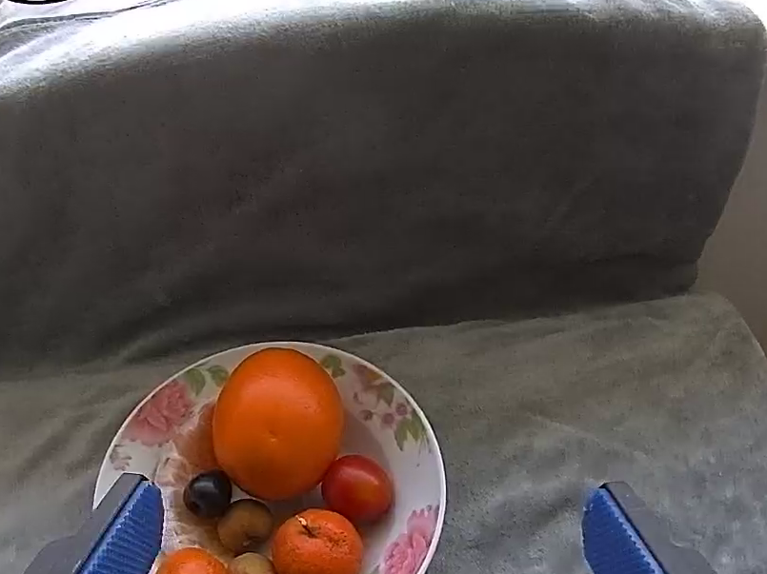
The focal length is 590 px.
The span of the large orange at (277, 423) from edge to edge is 6.3 cm.
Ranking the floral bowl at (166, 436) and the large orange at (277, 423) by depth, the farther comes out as the floral bowl.
